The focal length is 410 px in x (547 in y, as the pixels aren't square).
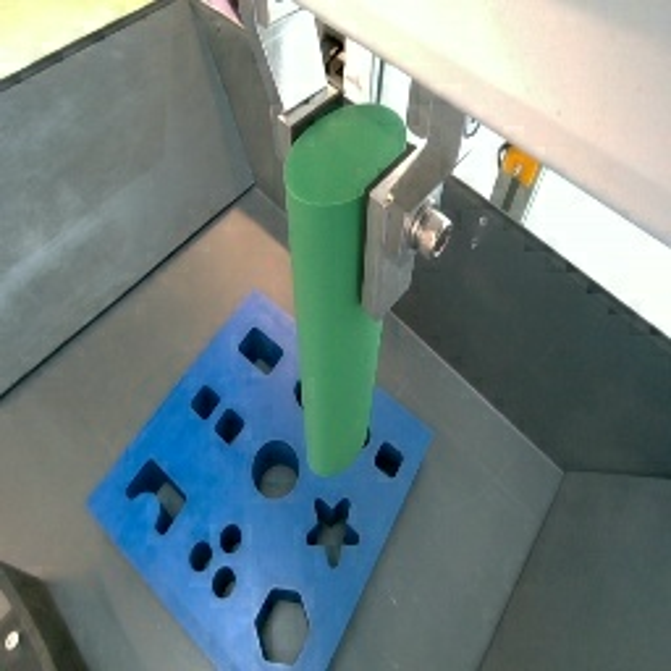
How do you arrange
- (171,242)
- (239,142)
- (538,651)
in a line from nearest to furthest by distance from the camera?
(538,651), (171,242), (239,142)

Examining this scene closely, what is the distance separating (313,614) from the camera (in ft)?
1.07

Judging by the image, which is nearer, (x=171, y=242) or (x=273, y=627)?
(x=273, y=627)

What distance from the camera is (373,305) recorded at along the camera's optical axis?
137mm

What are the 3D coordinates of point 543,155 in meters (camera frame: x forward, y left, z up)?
(0.073, -0.039, 0.024)

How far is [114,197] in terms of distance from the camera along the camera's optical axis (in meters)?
0.50

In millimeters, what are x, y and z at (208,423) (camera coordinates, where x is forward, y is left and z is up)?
(394, 115, -64)

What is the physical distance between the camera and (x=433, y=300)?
0.47 m

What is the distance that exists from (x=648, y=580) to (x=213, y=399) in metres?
0.39

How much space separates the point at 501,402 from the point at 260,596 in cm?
29.8

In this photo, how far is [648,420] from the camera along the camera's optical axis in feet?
1.18

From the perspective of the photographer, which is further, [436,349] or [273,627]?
[436,349]

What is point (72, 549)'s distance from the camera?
38.8 centimetres

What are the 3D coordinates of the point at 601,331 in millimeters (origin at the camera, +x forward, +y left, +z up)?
(360, -243, 2)

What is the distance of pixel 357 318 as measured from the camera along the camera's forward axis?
15.0 centimetres

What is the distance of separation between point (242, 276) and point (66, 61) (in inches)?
10.77

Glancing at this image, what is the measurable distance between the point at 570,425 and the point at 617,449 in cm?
4.2

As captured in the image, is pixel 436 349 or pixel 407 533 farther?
pixel 436 349

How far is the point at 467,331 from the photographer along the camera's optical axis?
0.46m

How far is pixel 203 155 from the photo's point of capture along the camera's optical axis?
56.1 cm

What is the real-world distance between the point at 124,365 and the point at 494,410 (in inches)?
16.83

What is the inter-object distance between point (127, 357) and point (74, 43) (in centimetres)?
28.9

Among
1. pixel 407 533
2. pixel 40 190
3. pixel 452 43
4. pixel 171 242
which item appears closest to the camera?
pixel 452 43
